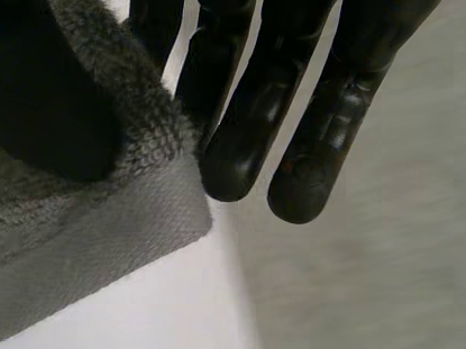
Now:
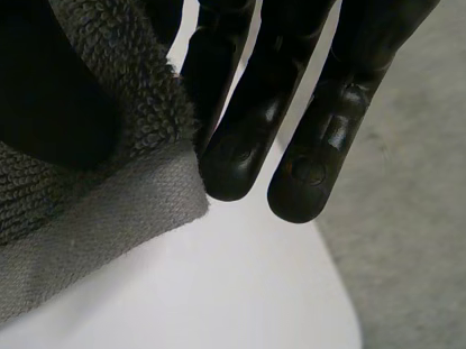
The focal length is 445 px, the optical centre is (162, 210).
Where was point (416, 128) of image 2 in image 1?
[345, 273]
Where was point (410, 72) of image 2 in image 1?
[346, 224]
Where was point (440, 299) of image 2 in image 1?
out of view
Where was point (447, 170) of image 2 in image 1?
[367, 317]
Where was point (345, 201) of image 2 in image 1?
[276, 320]
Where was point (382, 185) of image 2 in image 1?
[310, 315]
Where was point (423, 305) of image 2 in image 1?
out of view
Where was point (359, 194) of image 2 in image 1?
[290, 318]
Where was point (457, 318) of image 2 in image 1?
out of view
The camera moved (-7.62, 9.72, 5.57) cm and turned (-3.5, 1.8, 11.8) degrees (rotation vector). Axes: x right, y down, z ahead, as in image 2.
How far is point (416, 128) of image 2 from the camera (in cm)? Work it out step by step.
Match in image 1: (345, 273)
Lens distortion: small
With the camera's turn undone = (345, 273) rotated by (3.5, -1.8, -11.8) degrees = (334, 208)
Disparity in x = 334 - 416 = -82 px
Pixels from centre = 334 - 162 = 172 px
Depth = (focal length × move right - pixels from centre × move ahead) / disparity = (445 × (-7.62) - 172 × 5.57) / (-82) = (-3390.9 - 958.04) / (-82) = -4348.94 / (-82) = 53.0 cm
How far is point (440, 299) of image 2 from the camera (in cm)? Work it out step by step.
Match in image 1: out of view, so can't triangulate
Depth by eye ≈ 58.7 cm
